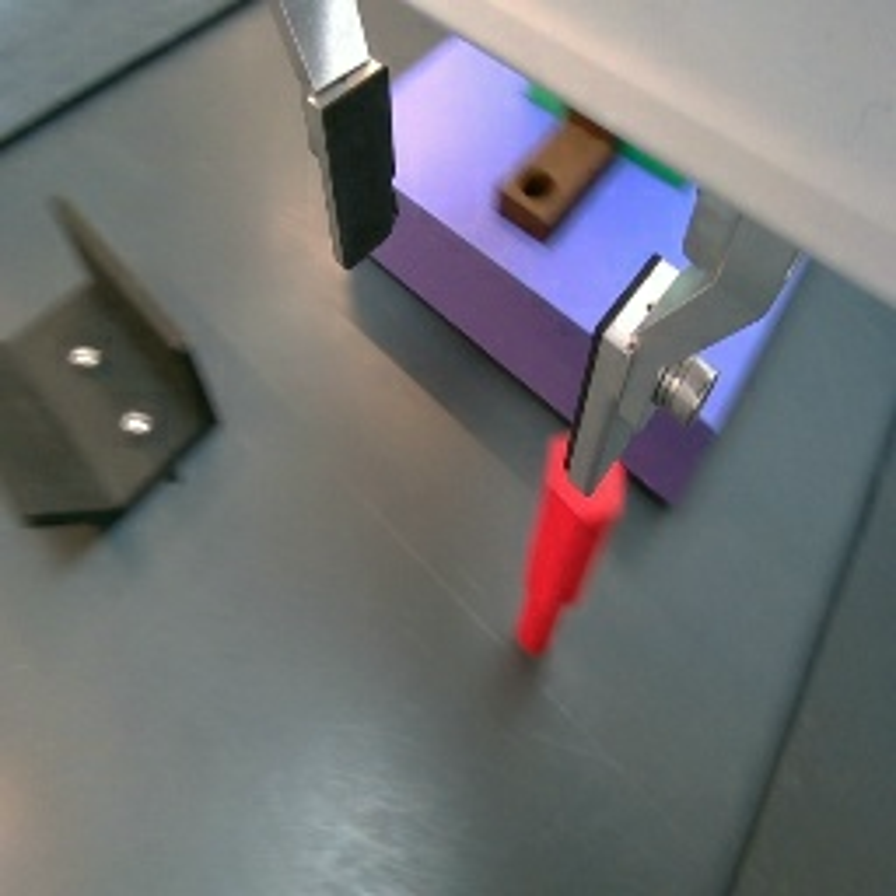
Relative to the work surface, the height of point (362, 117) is 5.8 inches.
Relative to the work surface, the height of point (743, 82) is 8.0 inches.
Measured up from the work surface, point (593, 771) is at 0.0 inches.
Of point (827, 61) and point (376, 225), point (376, 225) is lower.
